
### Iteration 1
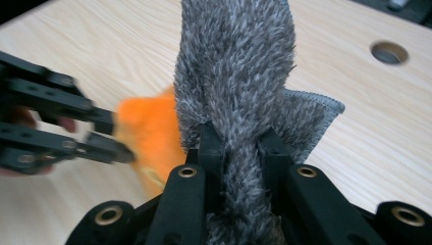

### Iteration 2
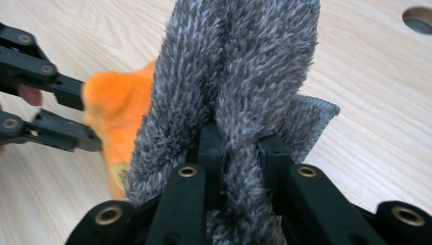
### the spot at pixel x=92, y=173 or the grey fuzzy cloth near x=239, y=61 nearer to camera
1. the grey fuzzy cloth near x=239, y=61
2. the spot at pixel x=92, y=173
1

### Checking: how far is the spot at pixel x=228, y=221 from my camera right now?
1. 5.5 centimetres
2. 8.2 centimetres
2

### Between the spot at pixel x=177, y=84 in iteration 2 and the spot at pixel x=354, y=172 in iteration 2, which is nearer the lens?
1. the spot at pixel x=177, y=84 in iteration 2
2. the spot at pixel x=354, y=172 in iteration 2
1

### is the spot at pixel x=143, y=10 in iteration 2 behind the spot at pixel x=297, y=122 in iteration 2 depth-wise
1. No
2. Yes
2

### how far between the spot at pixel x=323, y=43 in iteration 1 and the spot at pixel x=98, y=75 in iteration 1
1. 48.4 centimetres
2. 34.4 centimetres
2

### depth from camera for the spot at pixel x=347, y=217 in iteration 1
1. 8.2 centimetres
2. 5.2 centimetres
2

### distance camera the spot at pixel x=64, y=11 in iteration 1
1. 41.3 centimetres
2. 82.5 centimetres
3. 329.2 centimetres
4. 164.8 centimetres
1

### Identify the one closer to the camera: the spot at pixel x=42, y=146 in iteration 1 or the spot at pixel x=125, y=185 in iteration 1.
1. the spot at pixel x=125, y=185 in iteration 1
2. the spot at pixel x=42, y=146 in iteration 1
2

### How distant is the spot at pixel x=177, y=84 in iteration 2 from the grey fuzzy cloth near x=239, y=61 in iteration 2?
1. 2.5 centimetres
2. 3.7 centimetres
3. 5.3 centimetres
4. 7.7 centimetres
1

